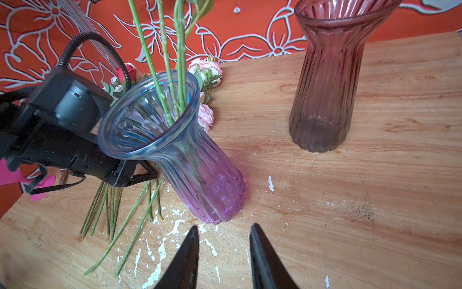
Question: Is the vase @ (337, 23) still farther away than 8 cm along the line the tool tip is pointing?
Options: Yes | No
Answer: Yes

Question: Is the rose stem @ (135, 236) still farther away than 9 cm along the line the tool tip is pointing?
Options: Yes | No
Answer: Yes

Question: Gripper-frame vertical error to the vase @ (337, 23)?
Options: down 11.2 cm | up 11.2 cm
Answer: up 11.2 cm

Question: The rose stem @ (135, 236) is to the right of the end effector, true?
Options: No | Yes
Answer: No

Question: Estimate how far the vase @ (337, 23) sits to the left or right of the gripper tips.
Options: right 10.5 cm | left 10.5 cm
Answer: right 10.5 cm

